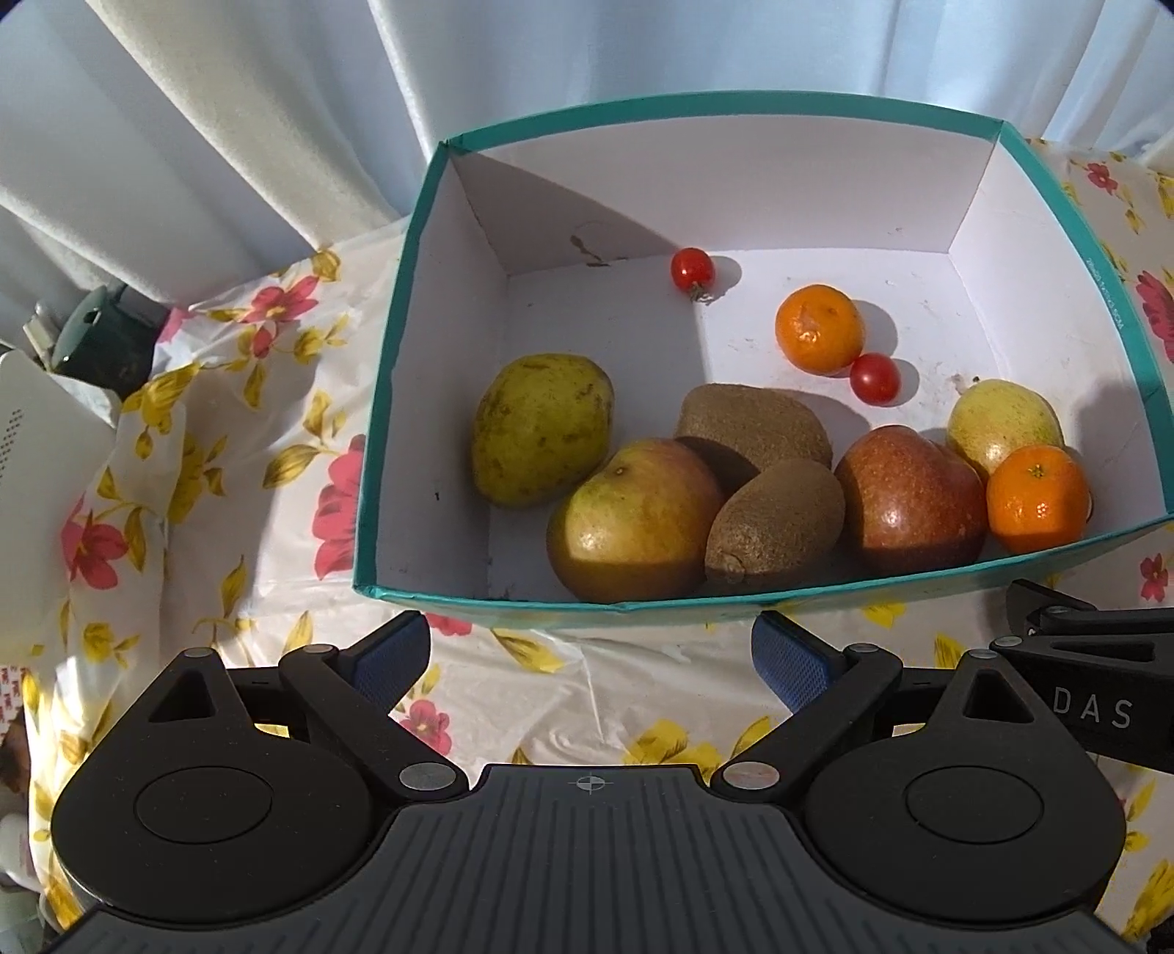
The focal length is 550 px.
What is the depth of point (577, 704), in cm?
23.1
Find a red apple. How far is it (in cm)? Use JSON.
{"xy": [909, 499], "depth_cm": 17.2}
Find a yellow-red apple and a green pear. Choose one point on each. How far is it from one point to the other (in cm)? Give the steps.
Yellow-red apple: at (635, 528), depth ≈ 18.3 cm
Green pear: at (542, 430), depth ≈ 21.4 cm
Gap in the image plane ≈ 4.9 cm
Depth gap = 21.4 − 18.3 = 3.1 cm
Distance = √(gap in the image plane² + depth gap²) = √(4.9² + 3.1²) = 5.8 cm
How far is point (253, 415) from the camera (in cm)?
32.2
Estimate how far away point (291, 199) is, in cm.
28.8
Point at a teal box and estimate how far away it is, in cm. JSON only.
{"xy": [396, 353], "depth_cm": 18.4}
